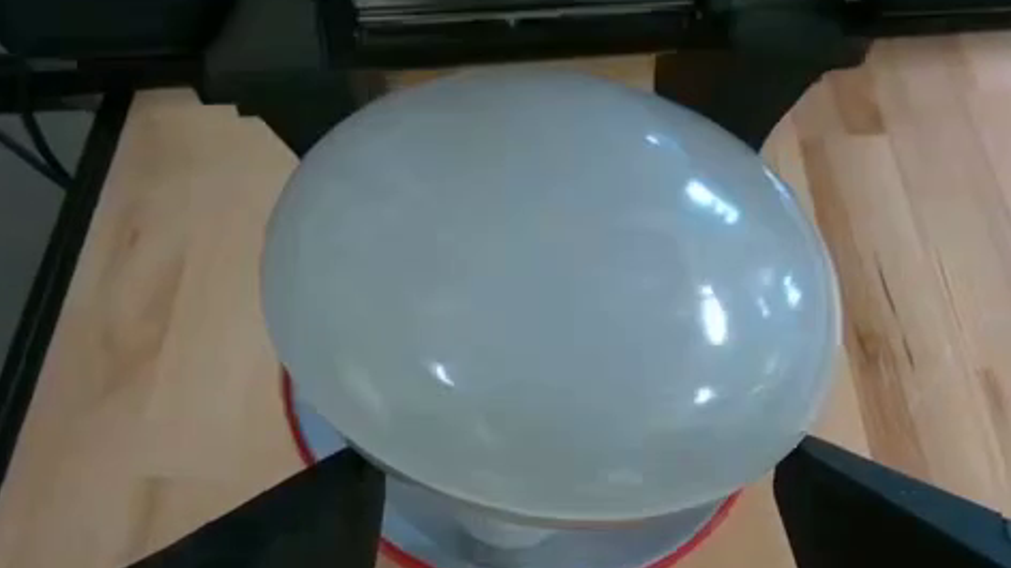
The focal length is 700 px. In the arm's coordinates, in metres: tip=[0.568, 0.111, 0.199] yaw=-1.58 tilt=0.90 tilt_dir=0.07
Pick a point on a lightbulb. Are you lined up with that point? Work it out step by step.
Lightbulb: at (549, 290)
Where the gripper would land if lowered straight down: (604, 474)
Offset right in the picture ~ -0.005 m
Offset up in the picture ~ 0.012 m
Picture right, in the arm's axes = (cos(yaw), sin(yaw)) = (cos(-1.58), sin(-1.58)) = (-0.009, -1.000)
Picture up, in the arm's axes = (-sin(yaw), cos(yaw)) = (1.000, -0.009)
Move = offset right * picture right + offset up * picture up = -0.005 * (-0.009, -1.000) + 0.012 * (1.000, -0.009) = (0.012, 0.005) m
Goal = tip + move = (0.568, 0.111) + (0.012, 0.005) = (0.580, 0.116) m
Length of the move = sqrt(0.012**2 + 0.005**2) = 0.013 m
Lined up (within 0.02 m)? 0.013 < 0.02, so yes
